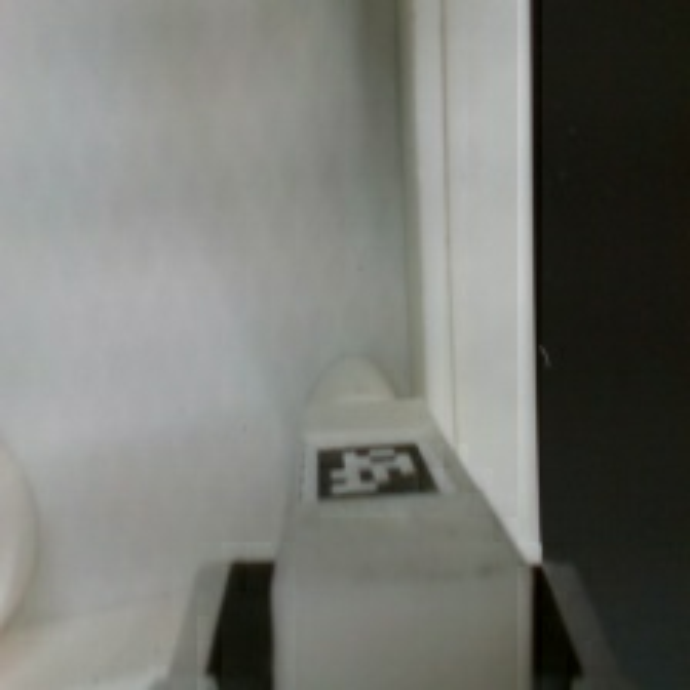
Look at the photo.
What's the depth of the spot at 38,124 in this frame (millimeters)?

Roughly 140 millimeters.

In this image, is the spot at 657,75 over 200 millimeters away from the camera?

No.

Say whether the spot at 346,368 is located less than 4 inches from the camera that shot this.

No.

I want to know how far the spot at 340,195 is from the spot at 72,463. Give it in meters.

Roughly 0.095 meters.

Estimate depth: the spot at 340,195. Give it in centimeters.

Roughly 14.6 centimeters.

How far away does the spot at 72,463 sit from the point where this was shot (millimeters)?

Roughly 151 millimeters.

